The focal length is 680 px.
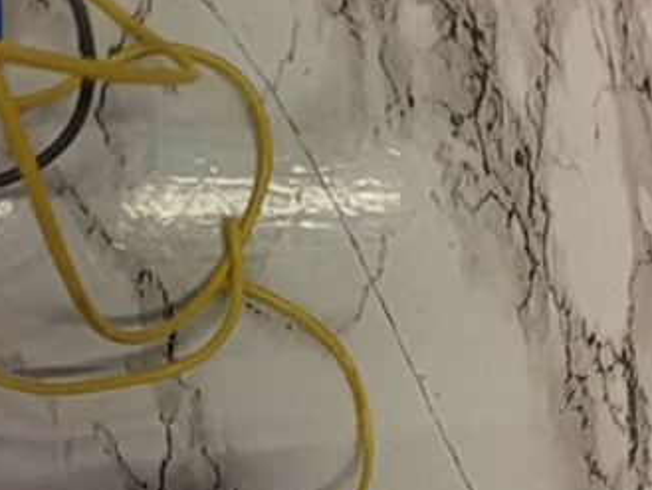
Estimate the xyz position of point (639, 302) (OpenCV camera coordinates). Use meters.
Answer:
(0.074, 0.014, 0.151)

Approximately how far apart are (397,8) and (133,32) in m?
0.05

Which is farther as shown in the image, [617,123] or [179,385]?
[617,123]

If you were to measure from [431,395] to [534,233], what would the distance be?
0.04 meters

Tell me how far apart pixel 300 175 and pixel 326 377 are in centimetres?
3.6

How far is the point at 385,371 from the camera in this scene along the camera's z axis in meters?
0.13

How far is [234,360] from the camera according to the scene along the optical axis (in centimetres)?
11.5

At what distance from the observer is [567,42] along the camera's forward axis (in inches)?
5.49

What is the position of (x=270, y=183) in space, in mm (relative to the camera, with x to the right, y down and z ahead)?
(-9, -10, 116)

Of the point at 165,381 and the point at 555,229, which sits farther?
the point at 555,229

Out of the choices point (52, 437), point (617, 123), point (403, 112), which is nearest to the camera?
point (52, 437)

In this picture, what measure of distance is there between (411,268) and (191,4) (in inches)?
2.44

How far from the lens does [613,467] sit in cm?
15.1

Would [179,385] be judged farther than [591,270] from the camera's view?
No

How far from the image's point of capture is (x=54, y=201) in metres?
0.10

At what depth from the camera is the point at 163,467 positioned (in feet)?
0.37

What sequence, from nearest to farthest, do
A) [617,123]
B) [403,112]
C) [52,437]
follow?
[52,437]
[403,112]
[617,123]

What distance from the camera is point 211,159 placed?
112mm

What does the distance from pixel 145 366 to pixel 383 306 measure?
0.145 ft

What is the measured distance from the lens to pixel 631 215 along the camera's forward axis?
0.487 feet

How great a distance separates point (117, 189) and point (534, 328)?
8.8 cm

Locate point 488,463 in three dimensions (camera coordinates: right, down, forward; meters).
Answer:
(0.035, 0.046, 0.137)

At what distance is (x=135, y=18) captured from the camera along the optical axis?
0.344 feet
